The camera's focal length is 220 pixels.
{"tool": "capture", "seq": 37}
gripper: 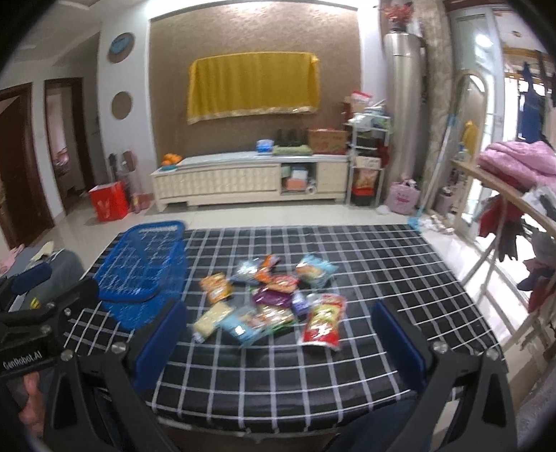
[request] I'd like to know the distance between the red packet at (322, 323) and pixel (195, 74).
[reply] 2.11 m
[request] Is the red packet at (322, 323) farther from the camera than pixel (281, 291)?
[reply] No
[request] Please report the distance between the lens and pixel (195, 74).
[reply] 1.54 m
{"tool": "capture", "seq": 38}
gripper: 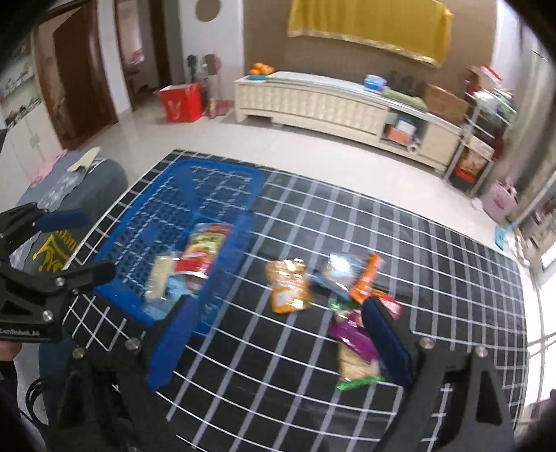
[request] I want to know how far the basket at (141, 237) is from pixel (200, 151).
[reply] 1.30 m
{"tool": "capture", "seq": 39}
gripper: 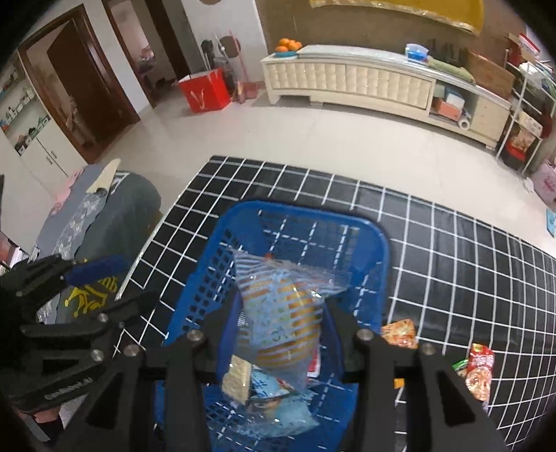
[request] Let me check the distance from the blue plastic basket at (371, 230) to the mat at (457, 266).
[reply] 0.23 m
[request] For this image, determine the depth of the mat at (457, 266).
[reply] 0.27 m
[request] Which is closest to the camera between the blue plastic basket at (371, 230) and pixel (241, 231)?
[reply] The blue plastic basket at (371, 230)
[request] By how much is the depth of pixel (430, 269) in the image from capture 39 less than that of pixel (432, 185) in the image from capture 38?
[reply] 0.98 m
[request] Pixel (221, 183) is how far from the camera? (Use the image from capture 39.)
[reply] 0.46 m
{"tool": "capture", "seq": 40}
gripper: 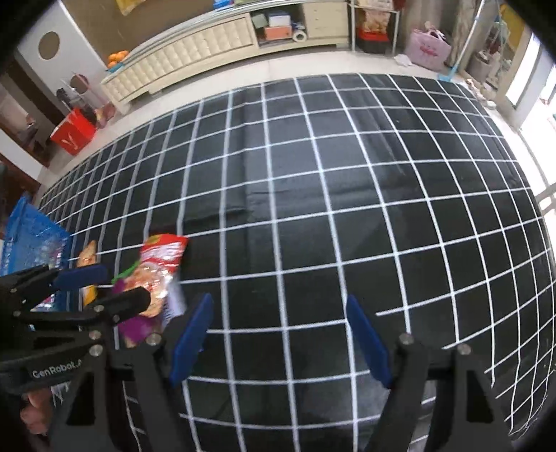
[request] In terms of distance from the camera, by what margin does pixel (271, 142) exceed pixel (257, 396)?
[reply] 0.10 m
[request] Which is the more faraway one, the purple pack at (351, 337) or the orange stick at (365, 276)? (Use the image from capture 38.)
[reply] The orange stick
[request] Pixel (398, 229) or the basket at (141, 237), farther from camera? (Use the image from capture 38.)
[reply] Pixel (398, 229)
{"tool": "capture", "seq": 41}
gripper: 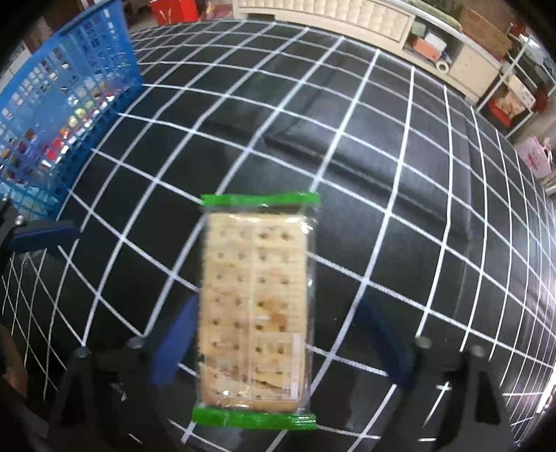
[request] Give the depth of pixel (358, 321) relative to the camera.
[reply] 0.11 m
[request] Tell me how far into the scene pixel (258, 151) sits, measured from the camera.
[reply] 0.14 m
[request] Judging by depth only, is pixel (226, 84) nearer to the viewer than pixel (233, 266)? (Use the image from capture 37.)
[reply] No
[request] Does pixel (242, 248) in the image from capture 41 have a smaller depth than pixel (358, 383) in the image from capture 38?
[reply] Yes
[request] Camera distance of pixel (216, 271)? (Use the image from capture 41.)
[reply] 0.11 m
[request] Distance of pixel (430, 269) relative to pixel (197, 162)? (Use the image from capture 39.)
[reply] 1.34 m
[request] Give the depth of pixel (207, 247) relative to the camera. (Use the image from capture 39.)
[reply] 0.22 m
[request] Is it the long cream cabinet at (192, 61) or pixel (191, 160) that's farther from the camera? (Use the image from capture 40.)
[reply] The long cream cabinet at (192, 61)
